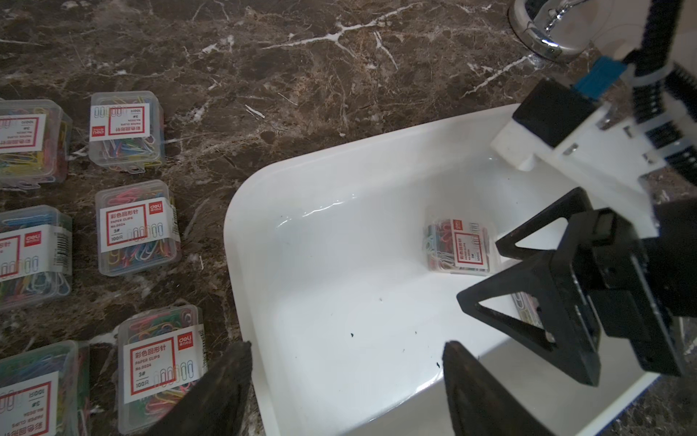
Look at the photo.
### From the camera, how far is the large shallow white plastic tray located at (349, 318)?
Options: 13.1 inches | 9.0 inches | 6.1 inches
9.0 inches

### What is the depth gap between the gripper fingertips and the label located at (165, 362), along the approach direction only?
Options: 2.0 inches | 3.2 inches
2.0 inches

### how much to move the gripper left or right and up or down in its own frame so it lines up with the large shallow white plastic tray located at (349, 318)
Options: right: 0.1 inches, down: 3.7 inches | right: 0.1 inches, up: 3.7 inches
right: 0.1 inches, down: 3.7 inches

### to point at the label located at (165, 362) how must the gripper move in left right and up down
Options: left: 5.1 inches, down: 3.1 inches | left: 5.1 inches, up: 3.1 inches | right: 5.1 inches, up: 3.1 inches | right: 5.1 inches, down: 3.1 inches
left: 5.1 inches, down: 3.1 inches

